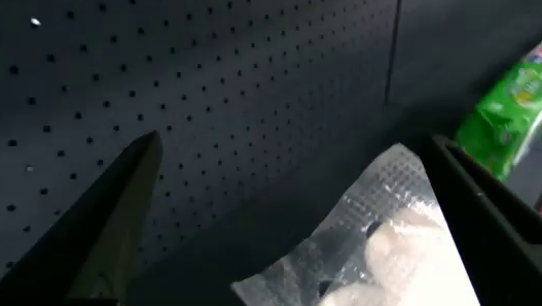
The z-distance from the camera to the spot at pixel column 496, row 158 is 43.7 cm.
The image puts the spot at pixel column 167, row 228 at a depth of 39.2 cm.
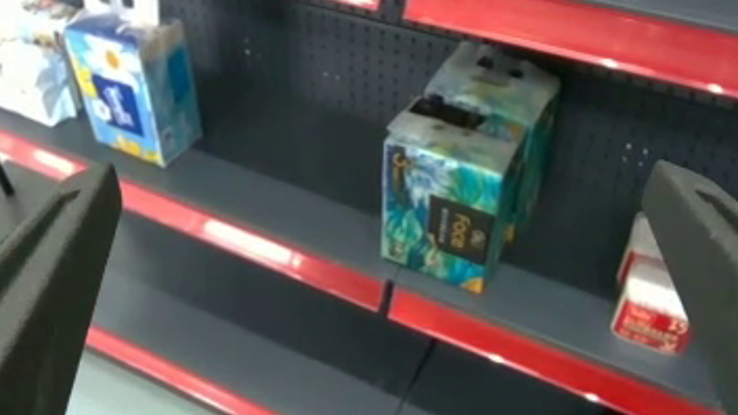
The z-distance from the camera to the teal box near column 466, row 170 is 69.2 cm.
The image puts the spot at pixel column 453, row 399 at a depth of 108.6 cm.
